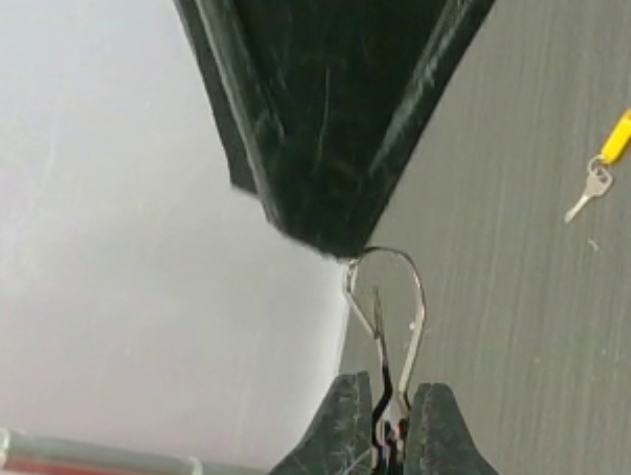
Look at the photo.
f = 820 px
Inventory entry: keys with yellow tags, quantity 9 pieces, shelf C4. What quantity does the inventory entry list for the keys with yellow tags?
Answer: 9 pieces
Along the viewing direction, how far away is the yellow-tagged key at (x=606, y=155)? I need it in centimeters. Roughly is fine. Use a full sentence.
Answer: The distance from the camera to the yellow-tagged key at (x=606, y=155) is 64 centimetres.
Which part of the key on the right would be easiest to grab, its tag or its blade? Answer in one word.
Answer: Tag
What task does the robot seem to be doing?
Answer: It seems to be picking up or moving a curved piece of metal wire.
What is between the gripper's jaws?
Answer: A bent metal wire hook
